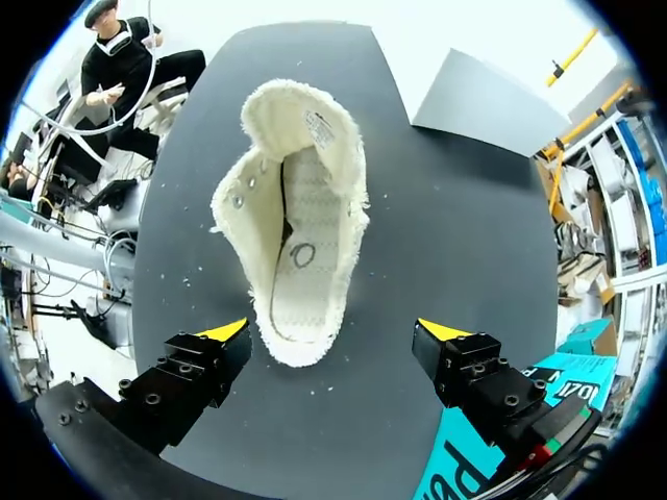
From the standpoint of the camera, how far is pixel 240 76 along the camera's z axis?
0.900 ft

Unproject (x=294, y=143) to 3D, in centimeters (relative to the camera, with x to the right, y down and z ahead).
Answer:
(-3.1, -8.0, 15.5)

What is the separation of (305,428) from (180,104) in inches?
73.56

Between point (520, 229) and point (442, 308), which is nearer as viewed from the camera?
point (442, 308)

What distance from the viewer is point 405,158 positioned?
0.834 feet

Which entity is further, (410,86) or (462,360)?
(410,86)

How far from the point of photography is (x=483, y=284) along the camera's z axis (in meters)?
0.228

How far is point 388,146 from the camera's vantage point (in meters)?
0.256

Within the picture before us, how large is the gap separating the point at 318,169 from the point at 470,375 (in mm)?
235

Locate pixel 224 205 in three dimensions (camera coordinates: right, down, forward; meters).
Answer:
(-0.072, -0.027, 0.130)

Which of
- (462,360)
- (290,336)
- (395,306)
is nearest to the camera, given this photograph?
(462,360)

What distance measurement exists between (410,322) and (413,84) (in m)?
0.312

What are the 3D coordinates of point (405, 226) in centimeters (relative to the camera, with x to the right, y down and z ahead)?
(7.9, -2.3, 23.6)

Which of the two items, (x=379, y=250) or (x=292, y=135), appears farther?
(x=379, y=250)

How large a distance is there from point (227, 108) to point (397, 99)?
26.1 cm

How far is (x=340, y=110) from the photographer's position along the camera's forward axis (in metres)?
0.100

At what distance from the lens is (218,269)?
0.210m

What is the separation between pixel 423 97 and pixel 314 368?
341 mm

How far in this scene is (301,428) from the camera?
0.179 meters

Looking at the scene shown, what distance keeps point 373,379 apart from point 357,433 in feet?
0.248

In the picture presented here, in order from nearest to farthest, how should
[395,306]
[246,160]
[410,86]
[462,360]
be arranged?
[462,360] → [246,160] → [395,306] → [410,86]

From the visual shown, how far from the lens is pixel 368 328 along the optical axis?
211 millimetres

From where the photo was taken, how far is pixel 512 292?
22.8cm
